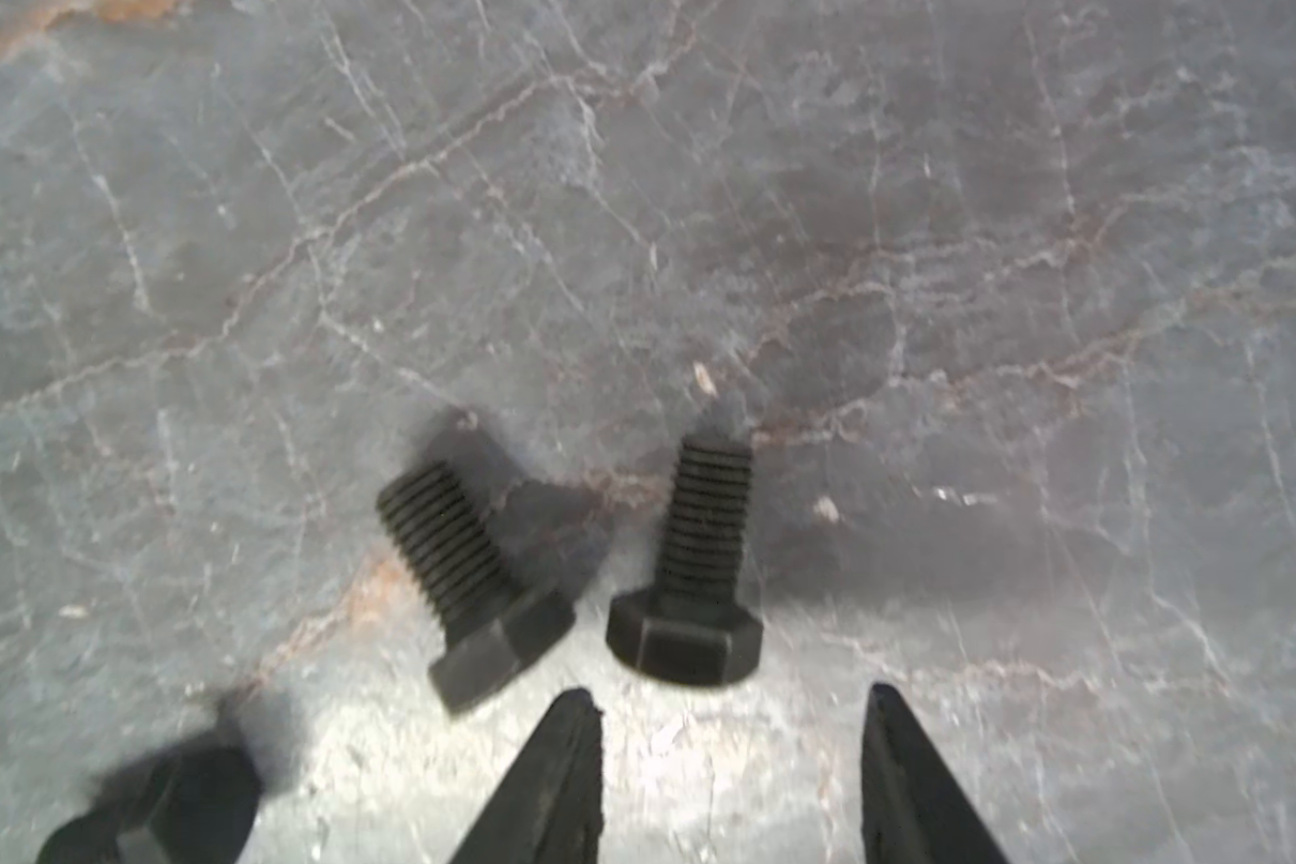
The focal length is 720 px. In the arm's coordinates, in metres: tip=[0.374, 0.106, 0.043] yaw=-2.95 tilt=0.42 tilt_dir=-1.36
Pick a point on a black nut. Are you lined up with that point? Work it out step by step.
Black nut: at (695, 645)
Spot straight below the gripper: (722, 692)
Error right in the image ~ -0.004 m
Error up in the image ~ 0.007 m
Image right, in the arm's axes = (cos(yaw), sin(yaw)) = (cos(-2.95), sin(-2.95)) = (-0.982, -0.190)
Image up, in the arm's axes = (-sin(yaw), cos(yaw)) = (0.190, -0.982)
Move = error right * image right + error up * image up = -0.004 * (-0.982, -0.190) + 0.007 * (0.190, -0.982) = (0.005, -0.006) m
New position = tip + move = (0.374, 0.106) + (0.005, -0.006) = (0.379, 0.100) m
Length of the move = sqrt(0.005**2 + (-0.006)**2) = 0.008 m
Lined up (within 0.02 m)? 0.008 < 0.02, so yes
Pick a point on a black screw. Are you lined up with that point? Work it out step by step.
Black screw: at (502, 622)
Spot straight below the gripper: (722, 692)
Error right in the image ~ -0.032 m
Error up in the image ~ 0.009 m
Image right, in the arm's axes = (cos(yaw), sin(yaw)) = (cos(-2.95), sin(-2.95)) = (-0.982, -0.190)
Image up, in the arm's axes = (-sin(yaw), cos(yaw)) = (0.190, -0.982)
Move = error right * image right + error up * image up = -0.032 * (-0.982, -0.190) + 0.009 * (0.190, -0.982) = (0.033, -0.003) m
New position = tip + move = (0.374, 0.106) + (0.033, -0.003) = (0.407, 0.103) m
Length of the move = sqrt(0.033**2 + (-0.003)**2) = 0.033 m
Lined up (within 0.02 m)? 0.033 >= 0.02, so no
